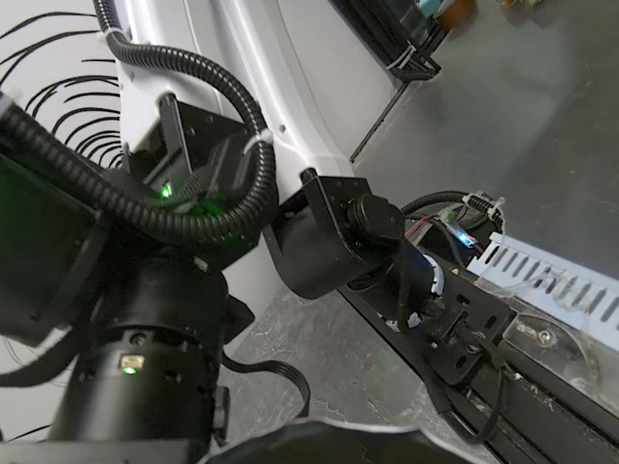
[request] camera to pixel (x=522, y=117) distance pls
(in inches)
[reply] Estimated at 16.4 in.
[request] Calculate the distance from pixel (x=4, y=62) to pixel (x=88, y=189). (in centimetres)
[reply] I get 45.1 cm.
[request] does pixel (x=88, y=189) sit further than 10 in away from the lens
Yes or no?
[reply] No
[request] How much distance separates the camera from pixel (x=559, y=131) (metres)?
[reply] 0.370 m or so.
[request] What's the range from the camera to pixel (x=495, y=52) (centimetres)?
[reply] 52.1 cm from the camera.
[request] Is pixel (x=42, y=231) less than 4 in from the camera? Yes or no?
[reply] No
